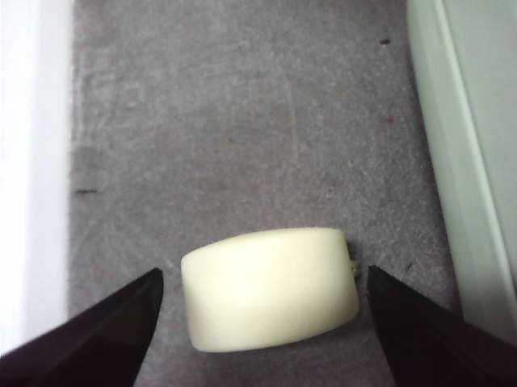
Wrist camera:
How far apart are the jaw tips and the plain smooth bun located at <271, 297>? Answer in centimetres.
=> Distance is 0.9 centimetres.
